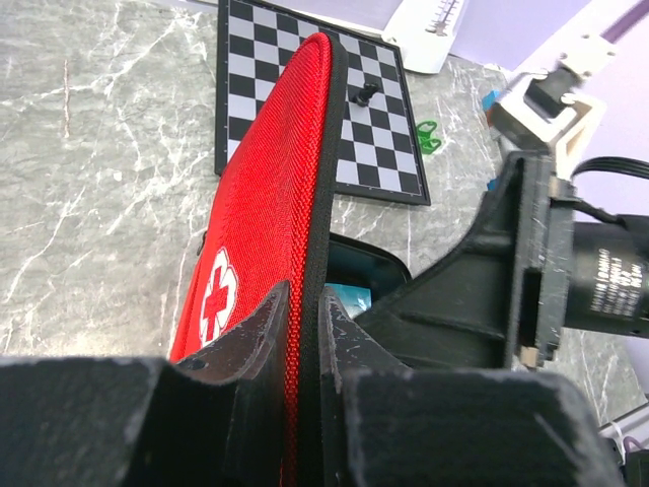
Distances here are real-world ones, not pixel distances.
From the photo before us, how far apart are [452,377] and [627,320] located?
0.671 feet

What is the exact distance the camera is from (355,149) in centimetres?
56.6

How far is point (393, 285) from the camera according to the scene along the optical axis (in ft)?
1.491

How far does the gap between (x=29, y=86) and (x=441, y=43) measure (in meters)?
0.615

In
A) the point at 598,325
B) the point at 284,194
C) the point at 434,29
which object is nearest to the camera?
the point at 284,194

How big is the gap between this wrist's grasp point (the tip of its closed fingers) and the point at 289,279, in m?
0.016

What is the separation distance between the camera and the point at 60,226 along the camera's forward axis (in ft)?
1.281

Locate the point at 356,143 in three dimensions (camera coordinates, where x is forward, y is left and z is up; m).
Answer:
(0.572, -0.048, 0.148)

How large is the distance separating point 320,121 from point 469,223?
0.542m

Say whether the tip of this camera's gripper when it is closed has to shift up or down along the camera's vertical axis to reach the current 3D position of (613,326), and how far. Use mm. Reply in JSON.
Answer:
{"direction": "down", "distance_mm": 21}

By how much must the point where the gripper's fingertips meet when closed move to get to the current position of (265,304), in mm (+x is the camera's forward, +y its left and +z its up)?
(-31, 11, 0)

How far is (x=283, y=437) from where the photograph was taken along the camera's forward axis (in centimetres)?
11.3

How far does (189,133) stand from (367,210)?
0.841 feet

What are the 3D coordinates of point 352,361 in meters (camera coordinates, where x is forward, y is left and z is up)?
(0.079, -0.006, -0.023)

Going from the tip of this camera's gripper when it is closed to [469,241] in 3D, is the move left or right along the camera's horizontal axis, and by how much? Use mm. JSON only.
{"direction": "right", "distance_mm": 70}

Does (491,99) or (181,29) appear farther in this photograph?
(491,99)

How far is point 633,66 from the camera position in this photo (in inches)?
27.05

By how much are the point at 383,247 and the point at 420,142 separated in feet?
0.687

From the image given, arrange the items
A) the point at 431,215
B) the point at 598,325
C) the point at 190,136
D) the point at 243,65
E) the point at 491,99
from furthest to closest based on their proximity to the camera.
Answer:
the point at 491,99
the point at 431,215
the point at 243,65
the point at 190,136
the point at 598,325

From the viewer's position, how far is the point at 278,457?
0.341 feet

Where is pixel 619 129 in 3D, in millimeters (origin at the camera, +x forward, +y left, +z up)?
(711, -537, 212)

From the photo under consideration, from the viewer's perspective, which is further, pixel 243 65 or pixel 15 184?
pixel 243 65

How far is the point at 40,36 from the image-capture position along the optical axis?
1.484ft

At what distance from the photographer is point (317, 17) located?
2.213ft

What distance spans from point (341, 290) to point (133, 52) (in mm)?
397

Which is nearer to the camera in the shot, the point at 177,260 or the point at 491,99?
the point at 177,260

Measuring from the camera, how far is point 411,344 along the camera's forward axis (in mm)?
185
